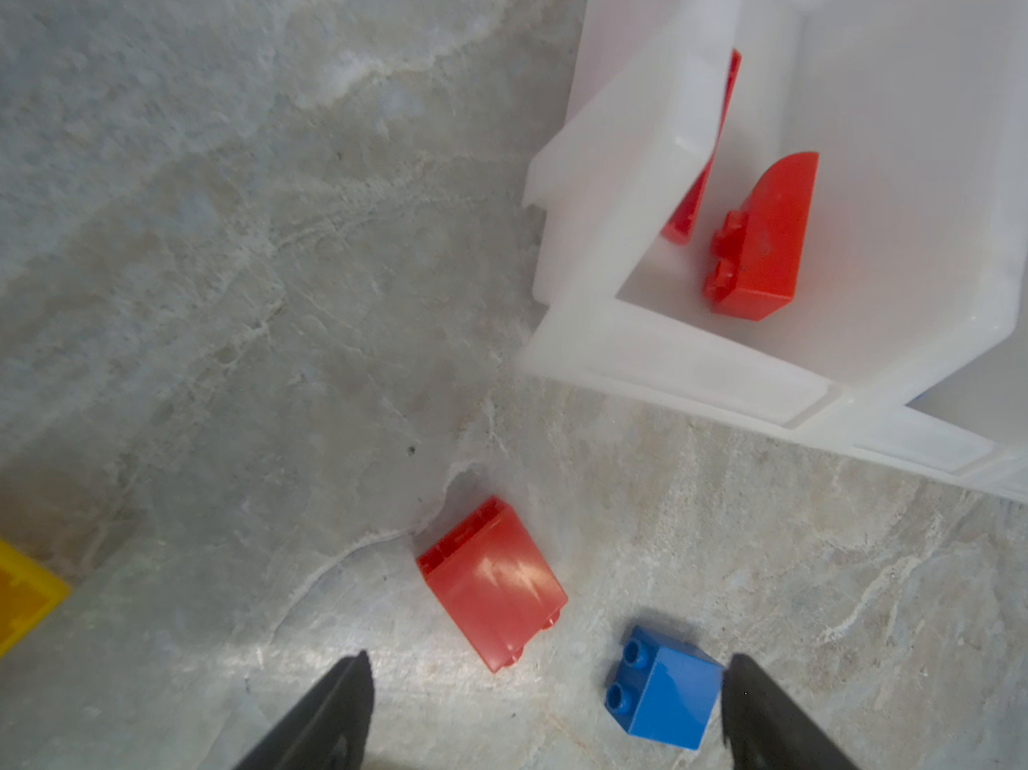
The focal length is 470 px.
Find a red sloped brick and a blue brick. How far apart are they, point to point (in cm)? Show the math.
Red sloped brick: pixel (492, 580), depth ≈ 14.2 cm
Blue brick: pixel (666, 690), depth ≈ 17.5 cm
Difference in the image plane ≈ 7.8 cm
Depth difference = 17.5 - 14.2 = 3.3 cm
Distance = √(difference in the image plane² + depth difference²) = √(7.8² + 3.3²) = 8.5 cm
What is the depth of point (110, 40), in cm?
10.9
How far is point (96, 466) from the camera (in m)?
0.11
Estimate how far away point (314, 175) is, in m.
0.13
